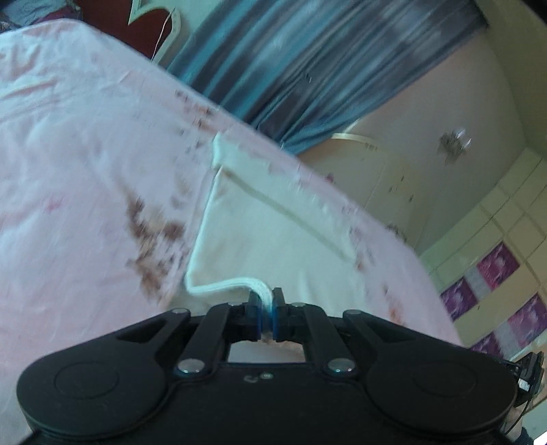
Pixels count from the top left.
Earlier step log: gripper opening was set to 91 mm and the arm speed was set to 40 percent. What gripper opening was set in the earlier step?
The gripper opening was set to 91 mm.

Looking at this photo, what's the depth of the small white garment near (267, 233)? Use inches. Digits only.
15.5

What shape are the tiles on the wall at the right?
Four-sided, like squares or rectangles

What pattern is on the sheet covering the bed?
A faded floral print

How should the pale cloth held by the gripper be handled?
Grip it gently by the edge and move it slowly so it doesn't bunch up or drag the sheet.

